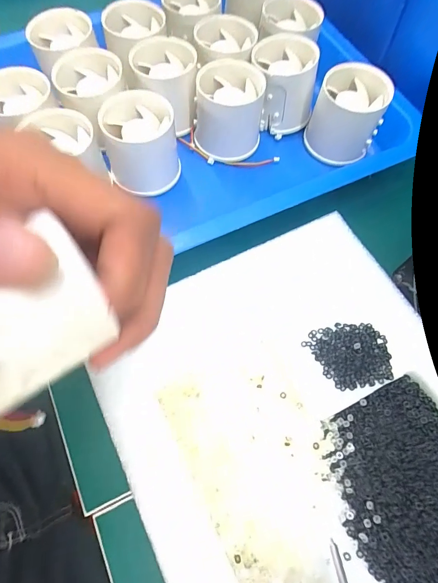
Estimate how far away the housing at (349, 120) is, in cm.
29.0
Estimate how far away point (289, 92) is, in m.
0.277
